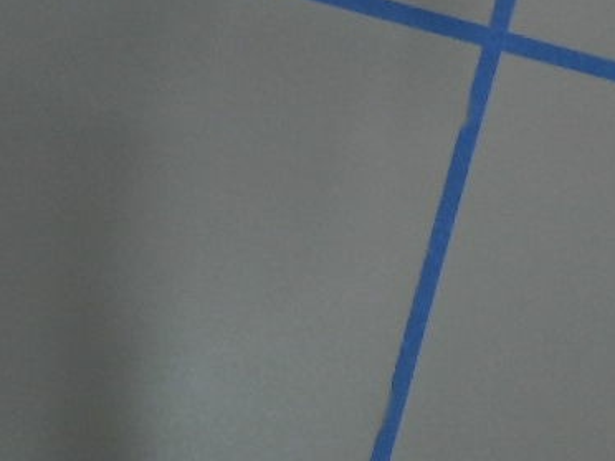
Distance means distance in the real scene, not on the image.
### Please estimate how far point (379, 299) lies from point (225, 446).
4.1in

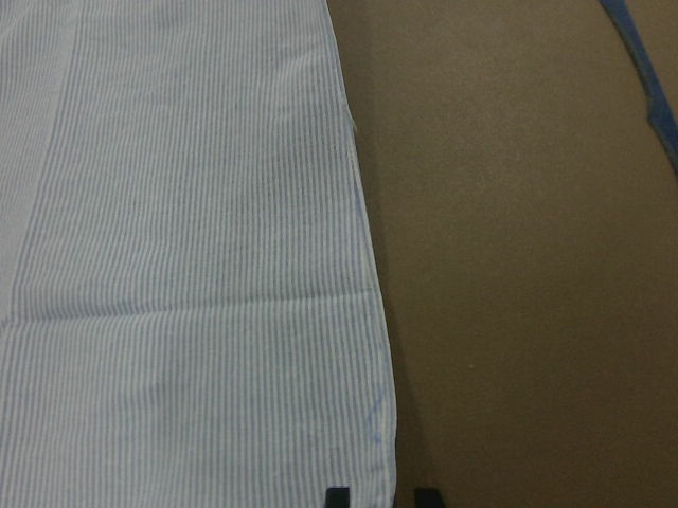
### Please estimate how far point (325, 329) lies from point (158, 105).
5.7in

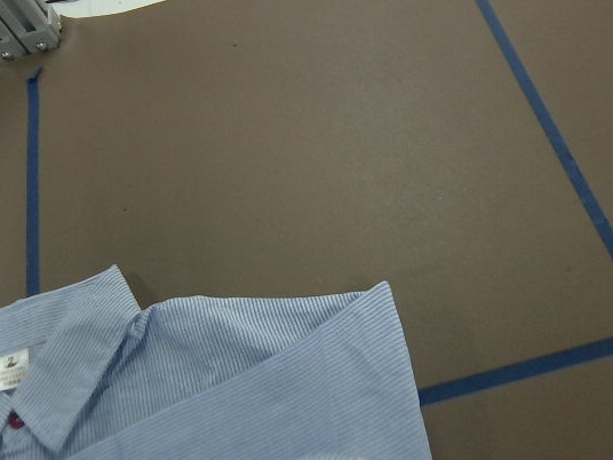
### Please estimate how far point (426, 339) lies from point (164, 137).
10.2in

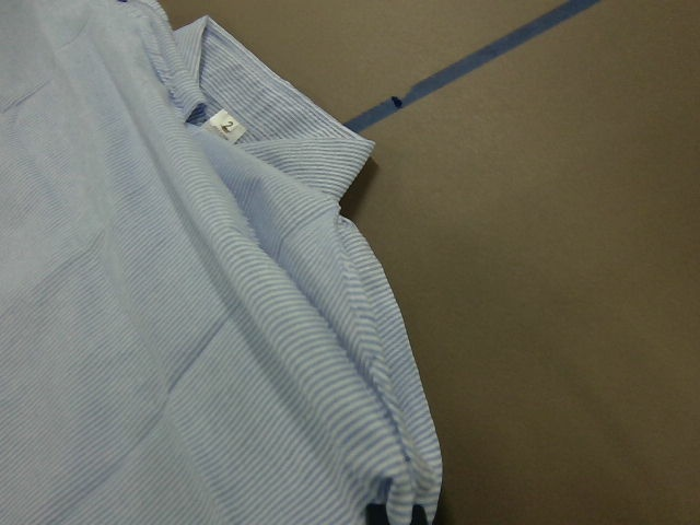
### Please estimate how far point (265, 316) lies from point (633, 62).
8.5in

